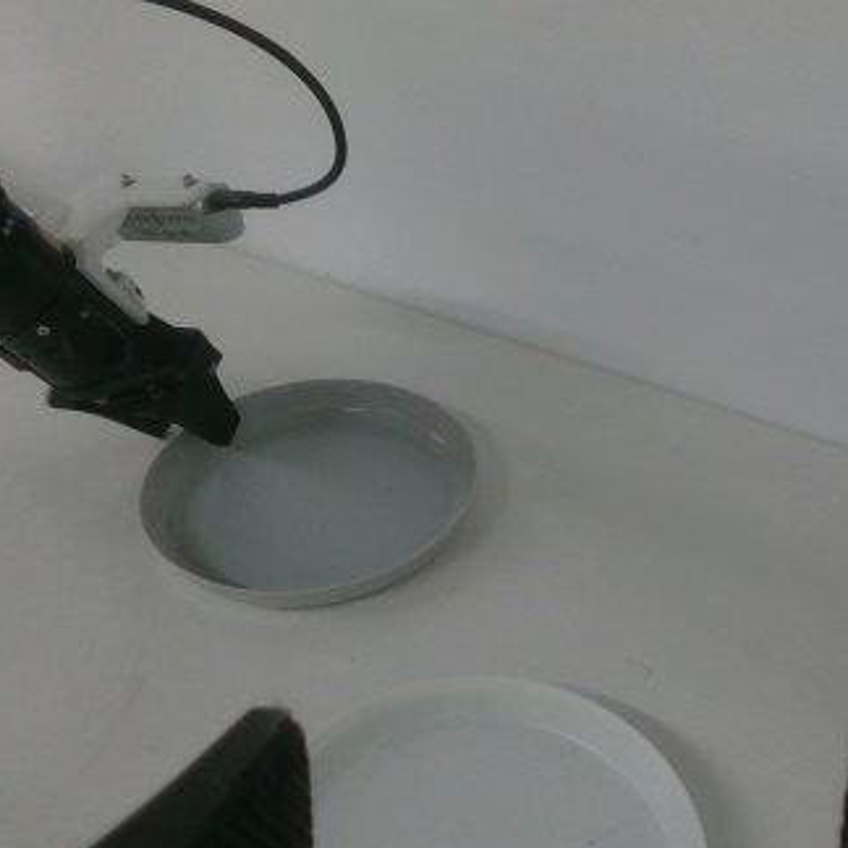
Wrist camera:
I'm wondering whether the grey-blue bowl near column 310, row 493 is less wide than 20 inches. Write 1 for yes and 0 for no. 1
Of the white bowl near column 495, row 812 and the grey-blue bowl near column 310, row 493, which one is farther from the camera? the grey-blue bowl
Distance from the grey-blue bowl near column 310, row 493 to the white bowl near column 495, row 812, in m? about 0.223 meters
